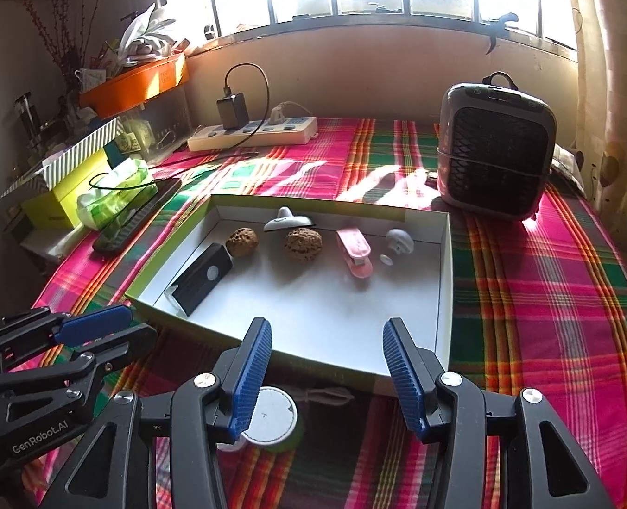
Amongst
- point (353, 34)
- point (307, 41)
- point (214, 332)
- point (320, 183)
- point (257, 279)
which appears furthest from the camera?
point (307, 41)

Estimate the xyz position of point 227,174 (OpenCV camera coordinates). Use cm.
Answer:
(-12.9, -11.8, 40.0)

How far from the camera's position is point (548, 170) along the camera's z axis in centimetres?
19.1

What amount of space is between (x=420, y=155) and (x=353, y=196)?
0.150m

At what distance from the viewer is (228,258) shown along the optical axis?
0.810ft

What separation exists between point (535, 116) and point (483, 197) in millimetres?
99

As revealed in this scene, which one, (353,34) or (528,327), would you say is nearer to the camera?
(528,327)

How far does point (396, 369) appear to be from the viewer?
3.60 inches

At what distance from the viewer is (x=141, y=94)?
435 millimetres

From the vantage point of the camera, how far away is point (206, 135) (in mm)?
499

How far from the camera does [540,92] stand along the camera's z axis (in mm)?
360

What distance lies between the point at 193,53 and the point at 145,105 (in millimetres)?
185

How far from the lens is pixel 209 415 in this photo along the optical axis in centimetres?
6.5

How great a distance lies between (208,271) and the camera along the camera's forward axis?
0.228 metres

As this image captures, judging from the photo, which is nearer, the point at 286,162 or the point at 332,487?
the point at 332,487

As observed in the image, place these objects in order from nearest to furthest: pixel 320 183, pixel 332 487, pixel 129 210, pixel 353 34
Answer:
pixel 332 487 < pixel 320 183 < pixel 129 210 < pixel 353 34

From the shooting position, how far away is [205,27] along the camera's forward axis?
1.591 ft

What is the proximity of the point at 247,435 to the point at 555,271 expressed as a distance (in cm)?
28.2

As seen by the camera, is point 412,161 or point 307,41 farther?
point 307,41

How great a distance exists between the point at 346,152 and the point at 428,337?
308 mm

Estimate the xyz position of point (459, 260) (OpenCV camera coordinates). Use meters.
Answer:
(0.128, 0.006, 0.227)

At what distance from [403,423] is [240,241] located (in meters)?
0.193

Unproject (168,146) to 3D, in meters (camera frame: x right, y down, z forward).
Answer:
(-0.340, -0.250, 0.572)
